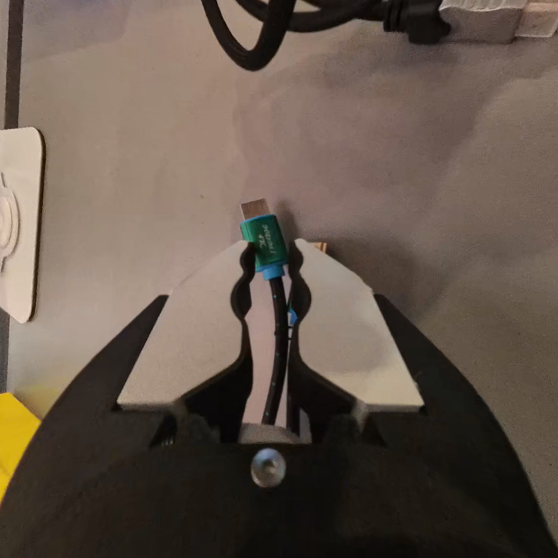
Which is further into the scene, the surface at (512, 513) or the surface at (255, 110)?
That's the surface at (255, 110).

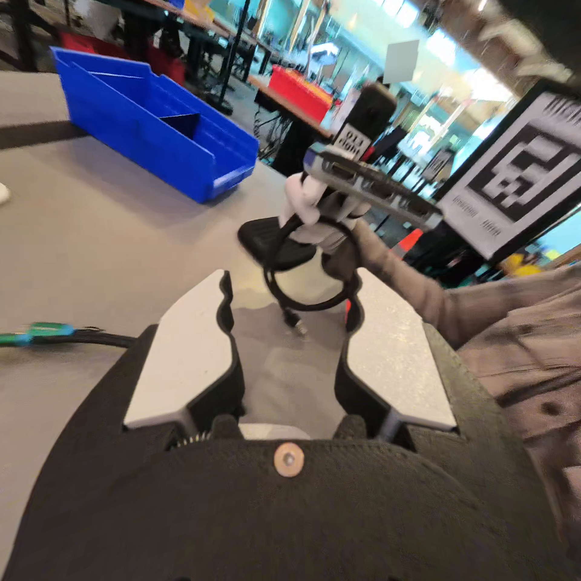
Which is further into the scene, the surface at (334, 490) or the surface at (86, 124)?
That's the surface at (86, 124).

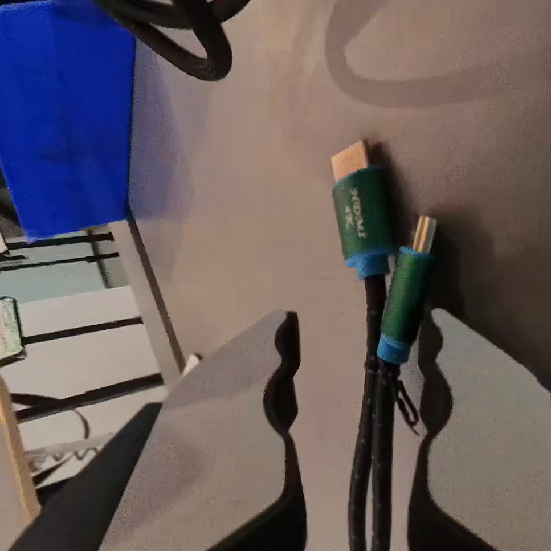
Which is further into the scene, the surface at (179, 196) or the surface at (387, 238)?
That's the surface at (179, 196).

